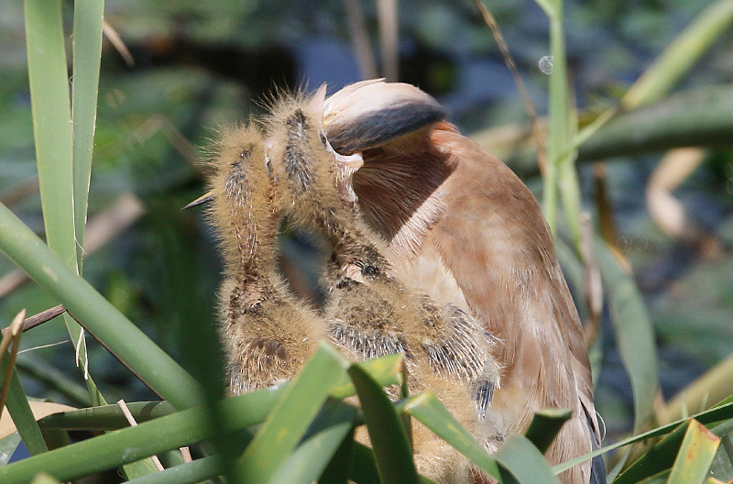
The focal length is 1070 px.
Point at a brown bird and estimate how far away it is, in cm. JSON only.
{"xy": [251, 269], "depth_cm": 43.5}
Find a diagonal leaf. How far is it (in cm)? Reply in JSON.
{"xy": [631, 333], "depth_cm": 52.9}
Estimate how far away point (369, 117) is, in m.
0.46
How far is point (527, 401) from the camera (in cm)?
48.8
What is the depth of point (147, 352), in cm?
33.7
